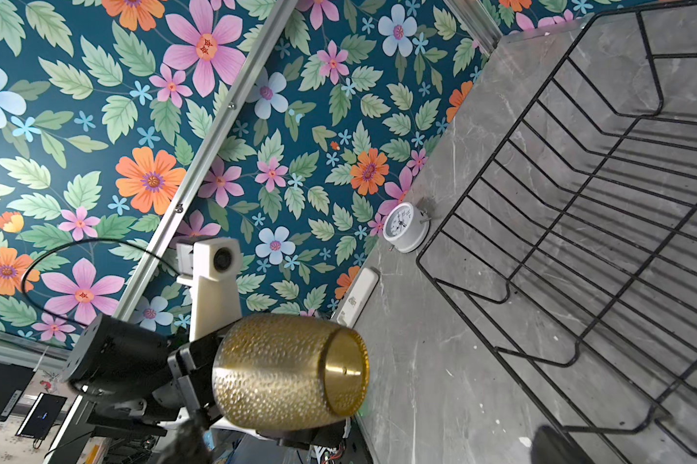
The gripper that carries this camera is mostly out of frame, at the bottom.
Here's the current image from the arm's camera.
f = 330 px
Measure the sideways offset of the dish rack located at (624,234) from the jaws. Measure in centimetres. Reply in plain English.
Lining my fingers up with the dish rack takes a sideways move of 28.7 centimetres to the right.
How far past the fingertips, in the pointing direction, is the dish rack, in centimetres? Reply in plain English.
The forward offset of the dish rack from the gripper's fingertips along the gripper's axis is 26.6 centimetres.
